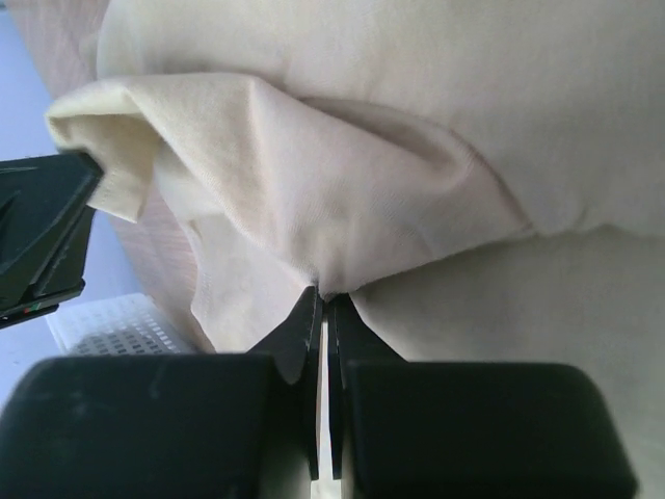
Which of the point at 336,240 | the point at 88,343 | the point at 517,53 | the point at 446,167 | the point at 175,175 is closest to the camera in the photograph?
the point at 517,53

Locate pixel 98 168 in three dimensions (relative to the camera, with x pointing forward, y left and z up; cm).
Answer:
(15.9, 9.3, 3.2)

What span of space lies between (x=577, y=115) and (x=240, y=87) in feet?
0.308

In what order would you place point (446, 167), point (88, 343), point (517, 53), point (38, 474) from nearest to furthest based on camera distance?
point (38, 474)
point (517, 53)
point (446, 167)
point (88, 343)

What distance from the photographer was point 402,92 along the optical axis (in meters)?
0.096

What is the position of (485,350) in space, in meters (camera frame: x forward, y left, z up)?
(0.109, -0.041, -0.027)

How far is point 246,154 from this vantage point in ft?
0.426

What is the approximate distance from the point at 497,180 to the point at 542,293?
27 mm

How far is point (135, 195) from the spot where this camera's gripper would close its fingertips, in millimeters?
95

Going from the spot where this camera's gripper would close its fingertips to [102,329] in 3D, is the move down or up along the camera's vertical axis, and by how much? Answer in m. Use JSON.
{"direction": "down", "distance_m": 0.067}

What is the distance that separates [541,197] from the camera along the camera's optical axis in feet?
0.261

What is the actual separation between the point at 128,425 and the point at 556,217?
3.12 inches

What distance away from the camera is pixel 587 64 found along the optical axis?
0.065 m

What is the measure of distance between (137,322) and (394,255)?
1.367ft

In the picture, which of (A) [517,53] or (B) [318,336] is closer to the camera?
(A) [517,53]

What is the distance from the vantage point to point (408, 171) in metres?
0.098

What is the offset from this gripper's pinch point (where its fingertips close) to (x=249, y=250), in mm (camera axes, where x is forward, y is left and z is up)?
(56, 40, 18)

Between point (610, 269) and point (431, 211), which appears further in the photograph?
point (431, 211)

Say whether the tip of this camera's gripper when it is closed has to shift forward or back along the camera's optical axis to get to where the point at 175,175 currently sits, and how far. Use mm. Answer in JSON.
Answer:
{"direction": "forward", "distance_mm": 36}

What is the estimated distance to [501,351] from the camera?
4.15 inches

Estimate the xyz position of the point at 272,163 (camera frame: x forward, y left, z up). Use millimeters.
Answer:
(125, 19, 26)

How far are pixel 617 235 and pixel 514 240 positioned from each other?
20mm

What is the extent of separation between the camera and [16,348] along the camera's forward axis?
0.528 metres

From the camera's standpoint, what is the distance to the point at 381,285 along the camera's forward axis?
0.436ft

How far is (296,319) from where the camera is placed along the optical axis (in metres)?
0.109

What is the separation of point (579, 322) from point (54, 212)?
18.0cm

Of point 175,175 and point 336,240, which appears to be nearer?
point 336,240
